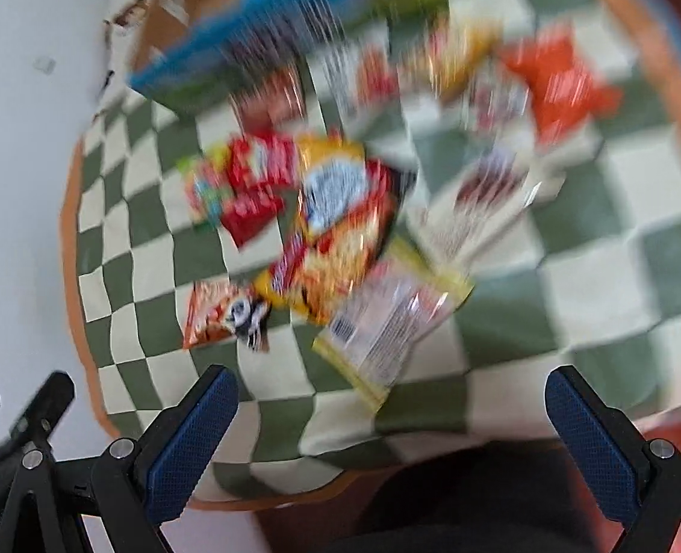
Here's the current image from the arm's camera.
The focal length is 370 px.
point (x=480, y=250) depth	284 millimetres
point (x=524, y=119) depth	264 millimetres
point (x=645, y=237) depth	219 millimetres
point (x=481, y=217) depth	284 millimetres
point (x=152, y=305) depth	472 millimetres
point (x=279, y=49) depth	322 millimetres
